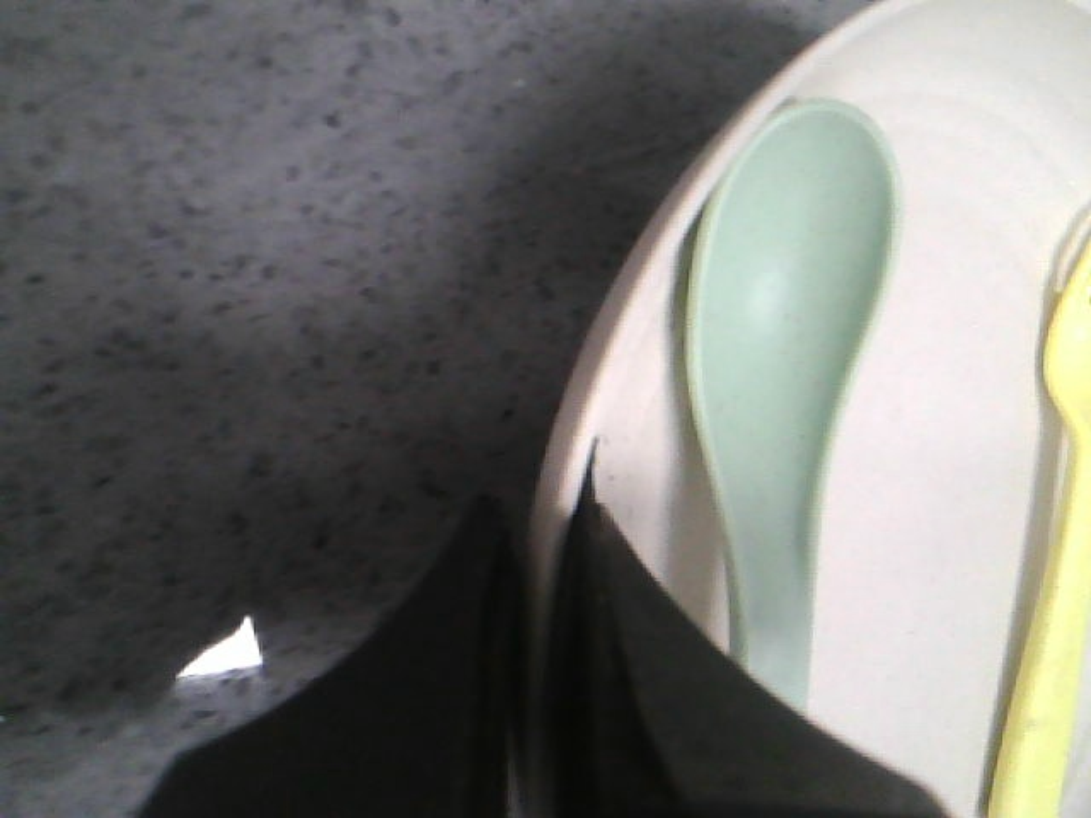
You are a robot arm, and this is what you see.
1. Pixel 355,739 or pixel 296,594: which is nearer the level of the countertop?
pixel 296,594
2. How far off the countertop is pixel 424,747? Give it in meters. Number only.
0.102
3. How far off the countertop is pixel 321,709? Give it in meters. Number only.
0.091
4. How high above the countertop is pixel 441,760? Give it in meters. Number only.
0.104
